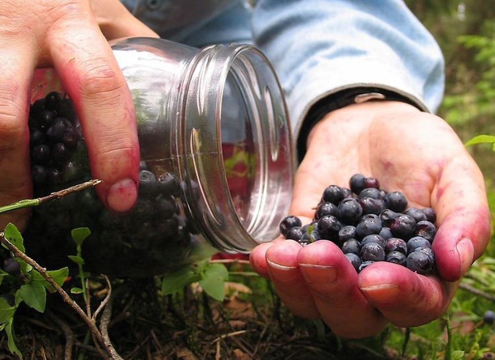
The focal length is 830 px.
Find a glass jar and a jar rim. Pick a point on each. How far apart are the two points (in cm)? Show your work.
Glass jar: pixel (179, 162), depth ≈ 29.3 cm
Jar rim: pixel (211, 141), depth ≈ 29.3 cm
Offset across the image ≈ 1.4 cm
Depth offset = 29.3 - 29.3 = 0.0 cm
Distance = √(offset across the image² + depth offset²) = √(1.4² + 0.0²) = 1.4 cm
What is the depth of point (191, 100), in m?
0.298
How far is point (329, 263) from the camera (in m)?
0.249
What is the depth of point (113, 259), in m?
0.295
